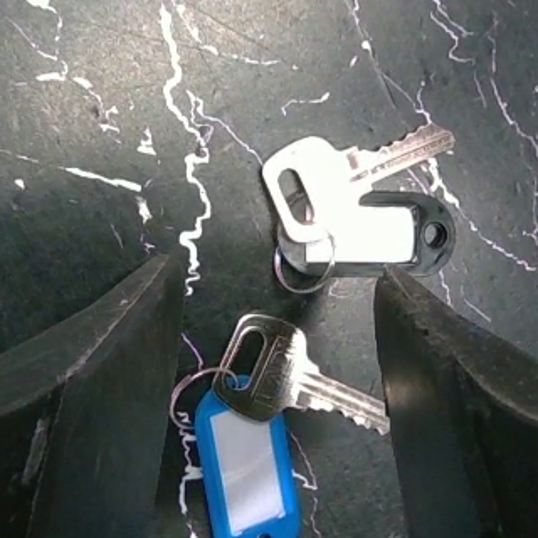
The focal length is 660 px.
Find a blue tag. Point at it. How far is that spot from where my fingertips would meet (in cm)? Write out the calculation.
Where the fingertips would meet: at (275, 275), depth ≈ 14.9 cm
Blue tag: at (253, 498), depth ≈ 16.0 cm
Forward = object depth - fingertip depth = 16.0 - 14.9 = 1.1 cm
Right of the fingertips ≈ -0.6 cm
Down from the fingertips ≈ 5.6 cm
Distance = √(forward² + right² + down²) = √(1.1² + (-0.6)² + 5.6²) = 5.7 cm
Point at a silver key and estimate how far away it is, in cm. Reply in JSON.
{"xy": [286, 379], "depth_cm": 16.3}
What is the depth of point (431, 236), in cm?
17.6
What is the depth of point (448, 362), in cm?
8.7
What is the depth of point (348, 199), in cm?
16.7
